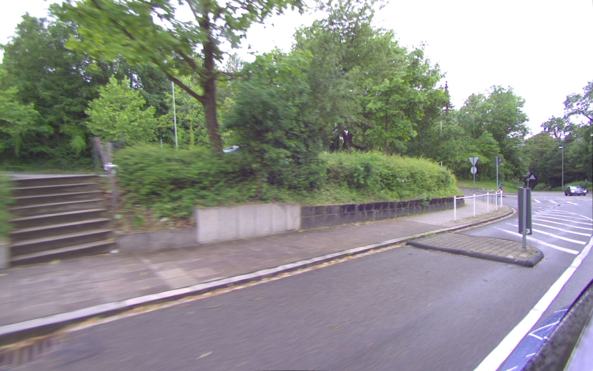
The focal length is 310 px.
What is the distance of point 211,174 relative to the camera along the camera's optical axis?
24.9ft

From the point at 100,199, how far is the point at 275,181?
4.47m

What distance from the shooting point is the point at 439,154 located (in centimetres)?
2522

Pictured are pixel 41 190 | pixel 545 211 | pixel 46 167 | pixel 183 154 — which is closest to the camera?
pixel 41 190

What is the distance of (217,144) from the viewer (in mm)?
8774

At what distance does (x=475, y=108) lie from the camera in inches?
1989

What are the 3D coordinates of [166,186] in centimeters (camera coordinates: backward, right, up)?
(-691, -284, -10)

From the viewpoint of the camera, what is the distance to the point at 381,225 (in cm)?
947

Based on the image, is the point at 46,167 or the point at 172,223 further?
the point at 46,167

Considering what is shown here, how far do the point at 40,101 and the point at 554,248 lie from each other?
53.1 meters

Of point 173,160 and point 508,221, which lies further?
point 508,221

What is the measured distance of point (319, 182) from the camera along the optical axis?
9.35m

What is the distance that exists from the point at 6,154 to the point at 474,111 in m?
69.0

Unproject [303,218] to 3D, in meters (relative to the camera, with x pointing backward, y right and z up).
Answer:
(-8.62, 0.32, -1.00)

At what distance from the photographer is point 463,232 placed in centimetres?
861

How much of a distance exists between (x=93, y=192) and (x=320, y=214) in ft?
18.8

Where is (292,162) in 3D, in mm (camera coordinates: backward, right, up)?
(-9703, -15, 583)

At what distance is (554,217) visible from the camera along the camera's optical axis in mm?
13579

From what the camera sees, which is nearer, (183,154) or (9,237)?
(9,237)

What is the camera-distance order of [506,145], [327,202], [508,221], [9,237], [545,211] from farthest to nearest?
1. [506,145]
2. [545,211]
3. [508,221]
4. [327,202]
5. [9,237]

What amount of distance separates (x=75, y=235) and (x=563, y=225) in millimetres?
14538

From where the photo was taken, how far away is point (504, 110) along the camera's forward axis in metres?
48.6

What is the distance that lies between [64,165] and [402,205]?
44529mm
